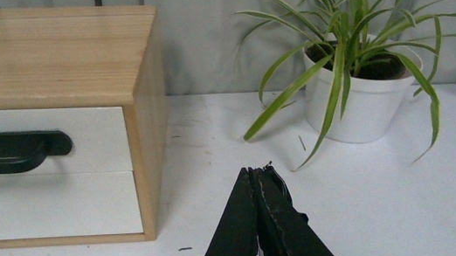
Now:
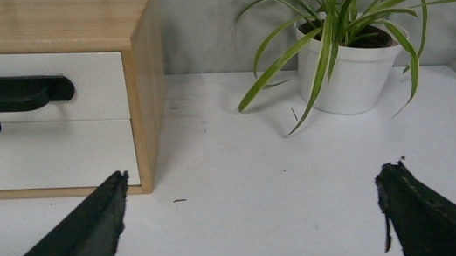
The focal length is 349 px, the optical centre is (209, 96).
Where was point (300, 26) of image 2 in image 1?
[307, 50]
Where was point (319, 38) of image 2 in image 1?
[330, 67]
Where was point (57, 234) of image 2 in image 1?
on the gripper
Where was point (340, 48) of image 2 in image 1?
[352, 79]
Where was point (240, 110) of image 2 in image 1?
[246, 139]
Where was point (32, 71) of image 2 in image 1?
[26, 126]
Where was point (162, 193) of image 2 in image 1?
[166, 240]
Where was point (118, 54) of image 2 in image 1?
[119, 109]
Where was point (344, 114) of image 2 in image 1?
[354, 143]
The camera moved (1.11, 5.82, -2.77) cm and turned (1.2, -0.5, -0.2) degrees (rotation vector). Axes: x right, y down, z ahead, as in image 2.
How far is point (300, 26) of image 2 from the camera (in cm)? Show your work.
Same point in image 1: (307, 50)
Lens distortion: small
With the camera's turn undone = (307, 50) rotated by (-1.2, 0.5, 0.2) degrees = (310, 58)
Disparity in y = 58 - 26 = 32 px
Pixels from centre = 58 - 96 = -38 px
Depth = (focal length × move down - pixels from centre × move ahead) / disparity = (349 × 5.82 - (-38) × (-2.77)) / 32 = (2031.18 - 105.26) / 32 = 1925.92 / 32 = 60.2 cm
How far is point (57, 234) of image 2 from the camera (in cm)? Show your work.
Same point in image 1: it moves with the camera, so can't triangulate
Depth ≈ 7.3 cm
